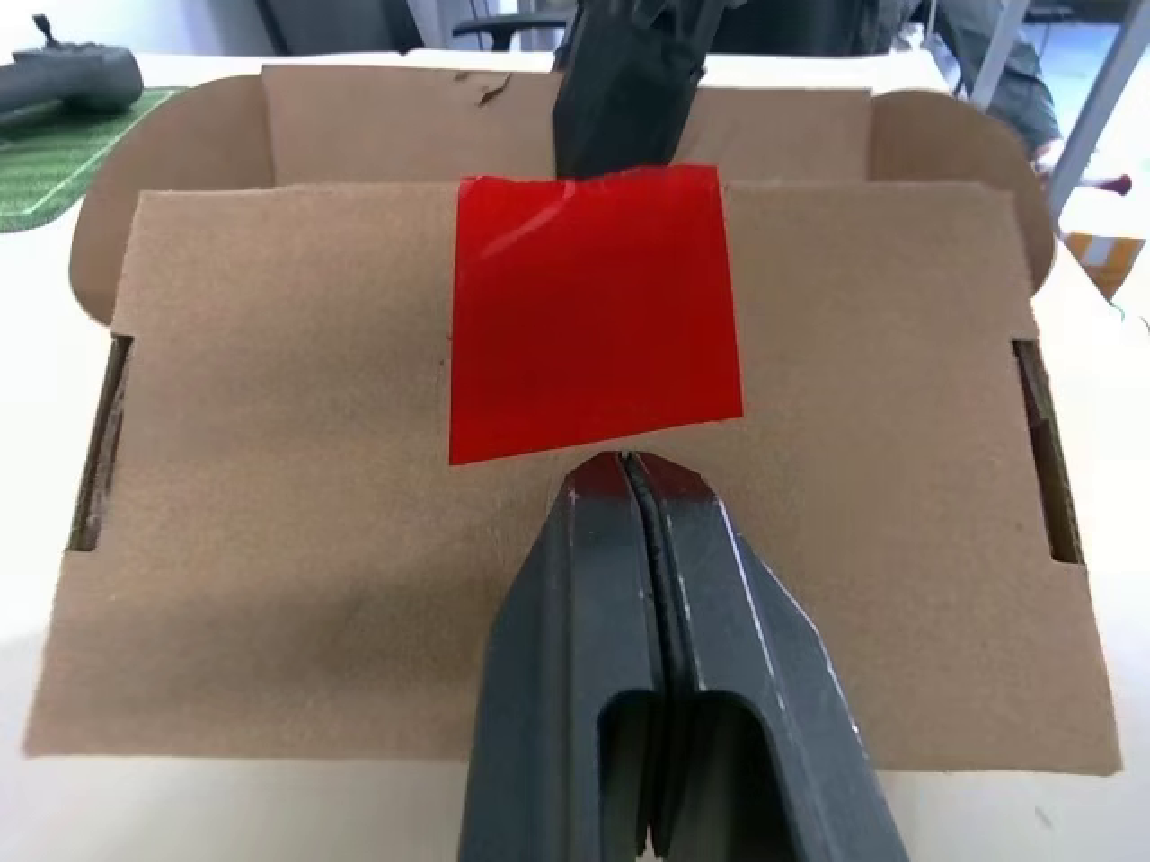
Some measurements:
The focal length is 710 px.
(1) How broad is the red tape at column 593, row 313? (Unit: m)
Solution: 0.045
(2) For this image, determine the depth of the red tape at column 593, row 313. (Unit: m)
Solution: 0.115
